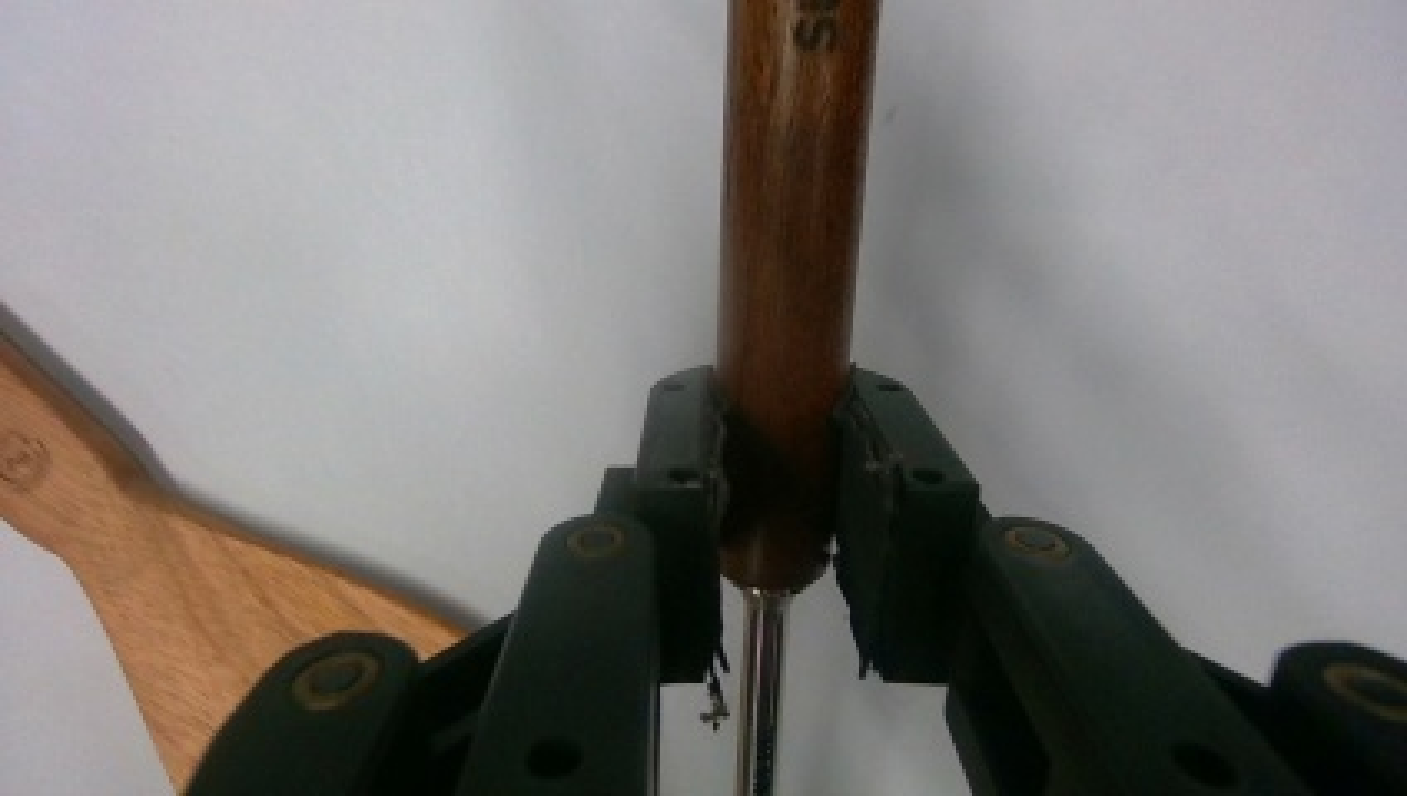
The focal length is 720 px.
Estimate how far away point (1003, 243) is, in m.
0.156
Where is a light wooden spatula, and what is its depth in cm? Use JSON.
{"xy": [207, 598], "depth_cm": 14.4}
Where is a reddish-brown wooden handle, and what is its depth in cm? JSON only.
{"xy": [798, 41], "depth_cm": 8.0}
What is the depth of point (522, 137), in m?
0.153
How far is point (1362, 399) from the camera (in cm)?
15.7
